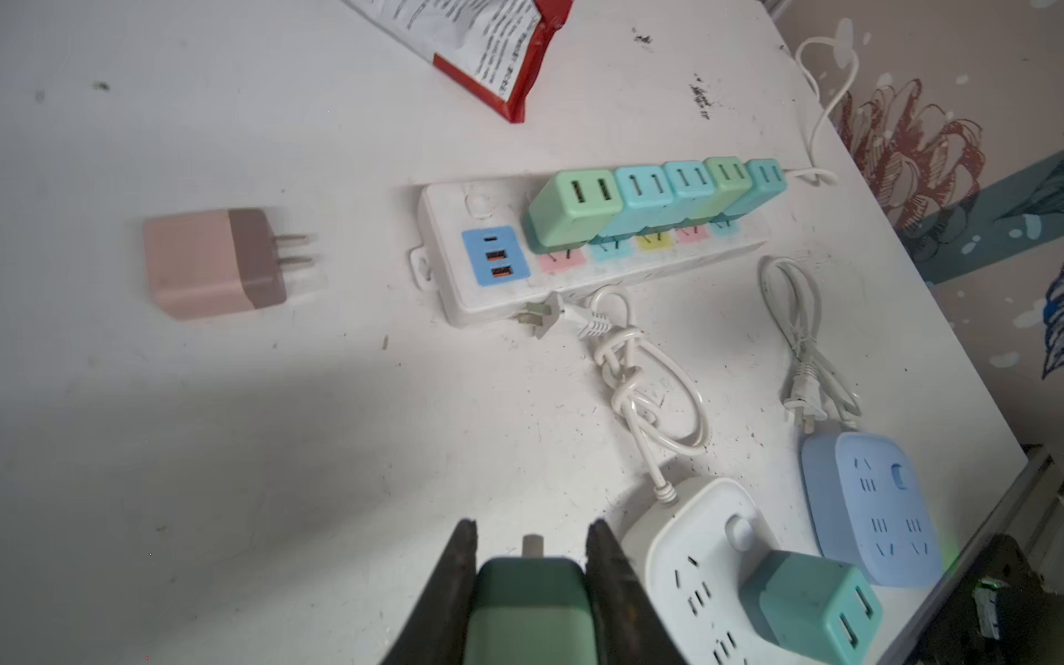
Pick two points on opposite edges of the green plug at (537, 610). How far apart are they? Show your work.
Real size ≈ 2.3 cm
Edges: (470, 610), (592, 610)
Apparent size = 592 - 470 = 122 px
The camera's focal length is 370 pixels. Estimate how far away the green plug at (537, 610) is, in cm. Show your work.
Distance from the camera = focal length * real size / apparent size = 370 * 2.3 / 122 = 7.0 cm
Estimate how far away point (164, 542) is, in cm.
15.0
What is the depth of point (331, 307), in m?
0.204
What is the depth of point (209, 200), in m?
0.198
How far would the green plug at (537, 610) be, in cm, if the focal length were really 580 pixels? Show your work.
Distance from the camera = focal length * real size / apparent size = 580 * 2.3 / 122 = 10.9 cm
